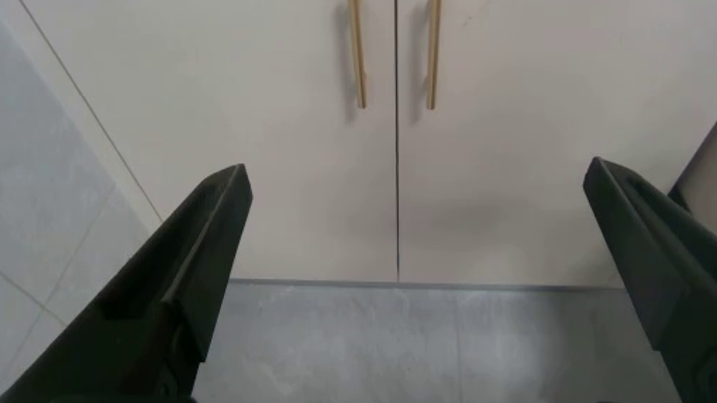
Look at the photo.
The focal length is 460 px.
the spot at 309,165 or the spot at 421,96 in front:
the spot at 421,96
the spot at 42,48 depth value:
558 millimetres
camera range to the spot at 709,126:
570 millimetres
